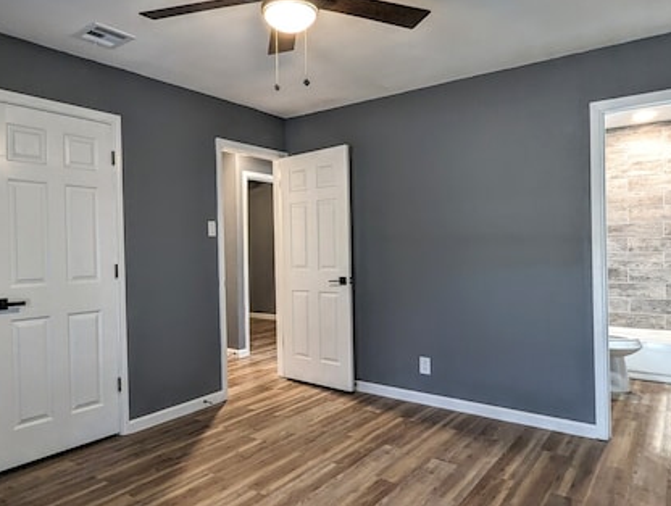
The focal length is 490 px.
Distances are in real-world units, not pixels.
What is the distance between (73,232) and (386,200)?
2419mm

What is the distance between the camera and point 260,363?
17.2 feet

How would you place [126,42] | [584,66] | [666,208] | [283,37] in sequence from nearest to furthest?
[283,37] → [126,42] → [584,66] → [666,208]

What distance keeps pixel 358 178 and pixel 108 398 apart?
103 inches

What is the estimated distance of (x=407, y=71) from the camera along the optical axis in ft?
11.7

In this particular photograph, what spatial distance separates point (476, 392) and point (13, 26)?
3833 millimetres

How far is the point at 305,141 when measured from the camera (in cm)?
463

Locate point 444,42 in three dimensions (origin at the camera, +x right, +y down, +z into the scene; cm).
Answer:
(66, -130, 309)

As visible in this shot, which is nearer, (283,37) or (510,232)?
(283,37)

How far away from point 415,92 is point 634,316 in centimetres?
324

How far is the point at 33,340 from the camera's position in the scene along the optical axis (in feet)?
9.03

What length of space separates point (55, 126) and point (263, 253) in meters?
5.65

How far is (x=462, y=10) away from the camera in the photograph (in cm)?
266

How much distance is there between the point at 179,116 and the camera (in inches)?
143

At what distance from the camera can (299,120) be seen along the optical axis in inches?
184

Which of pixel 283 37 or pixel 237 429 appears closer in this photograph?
pixel 283 37

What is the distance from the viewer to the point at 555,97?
3439 mm

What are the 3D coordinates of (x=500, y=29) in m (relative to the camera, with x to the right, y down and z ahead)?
(0.95, -1.30, 2.94)

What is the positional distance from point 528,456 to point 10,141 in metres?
3.55

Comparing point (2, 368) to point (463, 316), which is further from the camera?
point (463, 316)

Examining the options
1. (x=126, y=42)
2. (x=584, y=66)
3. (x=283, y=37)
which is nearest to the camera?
(x=283, y=37)

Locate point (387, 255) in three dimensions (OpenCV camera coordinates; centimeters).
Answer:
(42, 2, 415)

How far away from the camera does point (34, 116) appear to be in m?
2.75
